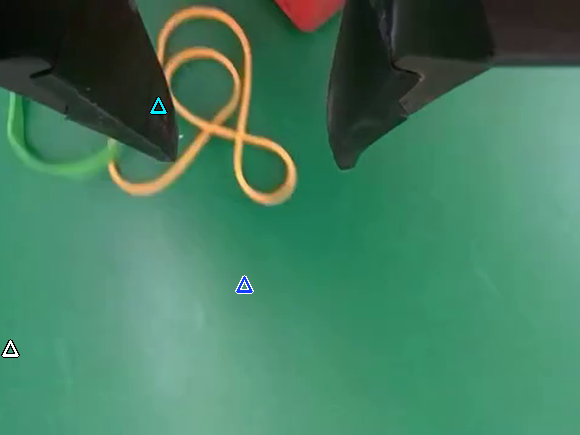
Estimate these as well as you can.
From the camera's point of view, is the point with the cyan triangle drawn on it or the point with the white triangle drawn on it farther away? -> The point with the white triangle drawn on it.
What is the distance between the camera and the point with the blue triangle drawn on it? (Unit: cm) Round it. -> 14 cm.
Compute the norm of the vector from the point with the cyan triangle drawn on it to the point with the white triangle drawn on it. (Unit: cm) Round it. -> 11 cm.
